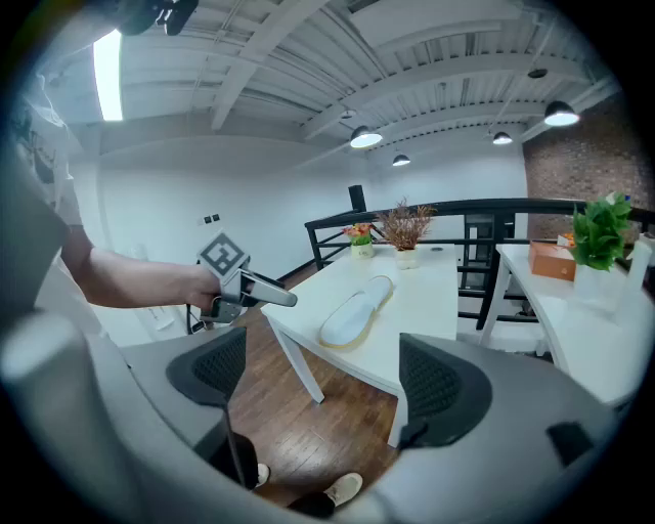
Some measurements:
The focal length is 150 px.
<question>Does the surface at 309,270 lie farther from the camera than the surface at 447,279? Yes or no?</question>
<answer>Yes.</answer>
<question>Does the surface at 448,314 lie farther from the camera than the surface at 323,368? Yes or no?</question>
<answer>No.</answer>
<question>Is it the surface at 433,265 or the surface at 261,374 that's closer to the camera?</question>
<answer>The surface at 433,265.</answer>
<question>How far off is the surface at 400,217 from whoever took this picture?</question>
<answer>58.3 centimetres.</answer>
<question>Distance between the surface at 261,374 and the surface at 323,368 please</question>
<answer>57.4 centimetres.</answer>
